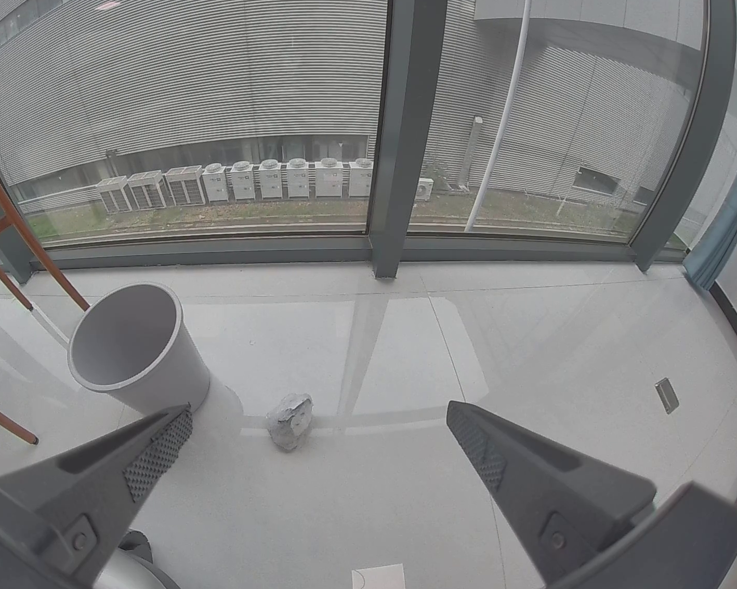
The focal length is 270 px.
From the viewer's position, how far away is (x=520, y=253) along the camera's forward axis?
99.7cm

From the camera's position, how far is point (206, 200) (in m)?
0.730

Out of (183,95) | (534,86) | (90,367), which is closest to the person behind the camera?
(90,367)

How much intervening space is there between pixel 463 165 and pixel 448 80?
0.881 ft

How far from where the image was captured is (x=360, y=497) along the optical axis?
1.470ft

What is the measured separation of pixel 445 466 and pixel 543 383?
0.363 metres

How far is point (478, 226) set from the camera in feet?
3.255

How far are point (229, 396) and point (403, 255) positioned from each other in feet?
2.190

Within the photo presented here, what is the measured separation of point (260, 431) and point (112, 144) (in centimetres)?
90.2

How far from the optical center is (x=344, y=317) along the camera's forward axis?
28.63 inches

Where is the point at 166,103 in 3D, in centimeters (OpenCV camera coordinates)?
(-50.8, -50.4, 47.6)

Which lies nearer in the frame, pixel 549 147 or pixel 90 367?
pixel 90 367

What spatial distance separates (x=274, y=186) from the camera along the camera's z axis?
747mm

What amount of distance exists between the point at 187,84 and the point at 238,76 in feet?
0.451

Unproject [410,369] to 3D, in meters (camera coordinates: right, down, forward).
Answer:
(0.105, 0.180, 0.650)

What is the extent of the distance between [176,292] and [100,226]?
0.479 m

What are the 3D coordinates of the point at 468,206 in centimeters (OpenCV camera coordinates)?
(36.1, -30.2, 92.0)

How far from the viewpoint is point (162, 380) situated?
360mm

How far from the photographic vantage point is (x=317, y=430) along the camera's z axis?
521 mm

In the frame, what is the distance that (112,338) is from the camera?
15.58 inches

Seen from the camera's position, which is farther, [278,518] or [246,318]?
[246,318]

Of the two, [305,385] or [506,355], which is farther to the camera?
[506,355]

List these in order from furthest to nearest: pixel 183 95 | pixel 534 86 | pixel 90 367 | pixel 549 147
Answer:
pixel 549 147
pixel 534 86
pixel 183 95
pixel 90 367
